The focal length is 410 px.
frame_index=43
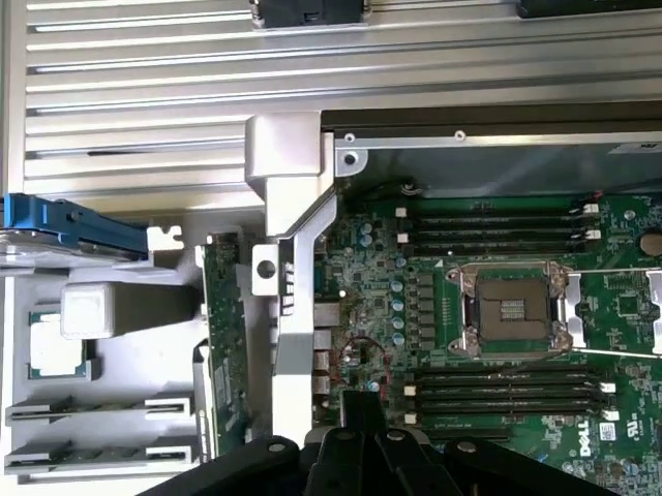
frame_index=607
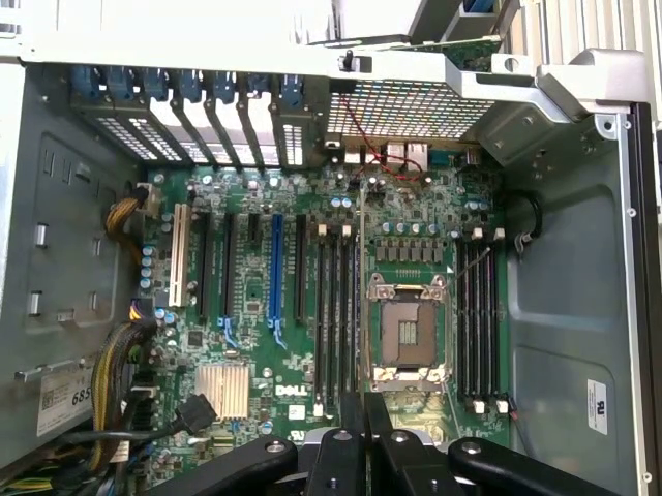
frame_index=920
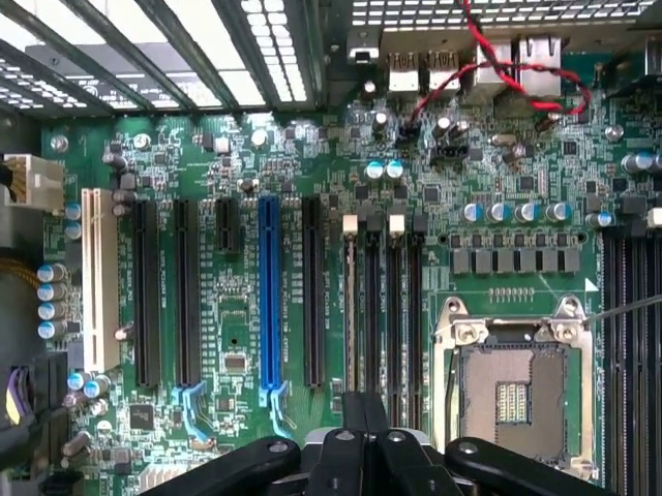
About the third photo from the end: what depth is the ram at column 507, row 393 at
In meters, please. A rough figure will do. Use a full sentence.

The distance from the camera to the ram at column 507, row 393 is 0.32 meters.

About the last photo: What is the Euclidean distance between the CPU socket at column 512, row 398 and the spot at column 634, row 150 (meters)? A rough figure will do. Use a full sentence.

As the crow flies, the CPU socket at column 512, row 398 to the spot at column 634, row 150 is 0.13 meters.

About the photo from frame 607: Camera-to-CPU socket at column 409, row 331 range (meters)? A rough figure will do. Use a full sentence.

The camera sees the CPU socket at column 409, row 331 at a depth of 0.36 meters.

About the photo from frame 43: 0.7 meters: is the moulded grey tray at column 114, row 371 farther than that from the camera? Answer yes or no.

no

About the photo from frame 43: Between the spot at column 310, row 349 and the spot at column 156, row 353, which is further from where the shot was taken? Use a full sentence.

Between the spot at column 156, row 353 and the spot at column 310, row 349, the object deeper in the scene is the spot at column 156, row 353.

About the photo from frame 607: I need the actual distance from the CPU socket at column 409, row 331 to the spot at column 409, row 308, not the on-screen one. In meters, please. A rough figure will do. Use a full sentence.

The CPU socket at column 409, row 331 and the spot at column 409, row 308 are 0.02 meters apart.

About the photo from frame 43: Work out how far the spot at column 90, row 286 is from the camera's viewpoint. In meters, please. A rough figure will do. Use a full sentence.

The spot at column 90, row 286 lies at roughly 0.20 meters from the camera.

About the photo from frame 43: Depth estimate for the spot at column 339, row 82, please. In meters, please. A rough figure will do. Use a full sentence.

The depth of the spot at column 339, row 82 is 0.36 meters.

